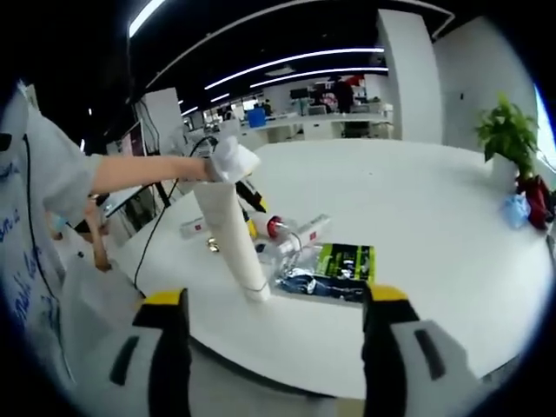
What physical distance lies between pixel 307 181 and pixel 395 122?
8.513 feet

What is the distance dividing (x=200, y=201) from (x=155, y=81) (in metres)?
4.991

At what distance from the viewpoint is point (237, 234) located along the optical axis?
7.12 inches

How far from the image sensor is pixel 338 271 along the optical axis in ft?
0.850

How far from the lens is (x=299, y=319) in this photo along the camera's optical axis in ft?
0.686

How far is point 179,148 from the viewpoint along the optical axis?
358.3 cm

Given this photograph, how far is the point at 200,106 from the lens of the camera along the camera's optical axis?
4685mm

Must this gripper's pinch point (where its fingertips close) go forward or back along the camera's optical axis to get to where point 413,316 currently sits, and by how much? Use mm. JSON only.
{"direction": "back", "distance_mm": 72}

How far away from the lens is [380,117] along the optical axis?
2144mm

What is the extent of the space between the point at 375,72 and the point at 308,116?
3.368 metres

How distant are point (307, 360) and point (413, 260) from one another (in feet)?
0.739

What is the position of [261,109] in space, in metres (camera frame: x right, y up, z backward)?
(-0.238, 1.661, -2.755)

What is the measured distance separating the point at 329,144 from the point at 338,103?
11.041ft

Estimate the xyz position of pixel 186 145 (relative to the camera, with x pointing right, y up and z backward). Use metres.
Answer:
(-1.941, 1.343, -3.452)

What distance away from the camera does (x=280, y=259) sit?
31.4cm

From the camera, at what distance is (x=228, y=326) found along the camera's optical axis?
0.214 metres

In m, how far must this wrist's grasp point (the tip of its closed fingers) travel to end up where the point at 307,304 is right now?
0.132

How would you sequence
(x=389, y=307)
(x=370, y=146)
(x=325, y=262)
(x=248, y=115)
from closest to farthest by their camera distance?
(x=389, y=307)
(x=325, y=262)
(x=370, y=146)
(x=248, y=115)

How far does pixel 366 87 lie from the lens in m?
4.092

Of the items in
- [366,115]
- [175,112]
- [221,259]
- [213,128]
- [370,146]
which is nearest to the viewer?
[221,259]

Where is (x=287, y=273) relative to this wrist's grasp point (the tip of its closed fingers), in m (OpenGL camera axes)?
(0.008, -0.050, -0.152)

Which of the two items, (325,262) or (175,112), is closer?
(325,262)

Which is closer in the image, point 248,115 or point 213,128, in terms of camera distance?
point 248,115

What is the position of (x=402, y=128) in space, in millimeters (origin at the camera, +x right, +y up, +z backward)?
(1755, 1101, -1903)

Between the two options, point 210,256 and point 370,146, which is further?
point 370,146

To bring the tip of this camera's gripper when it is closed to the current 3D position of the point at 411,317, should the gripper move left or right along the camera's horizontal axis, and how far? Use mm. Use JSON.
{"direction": "right", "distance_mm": 52}

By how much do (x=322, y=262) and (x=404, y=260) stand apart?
0.471 ft
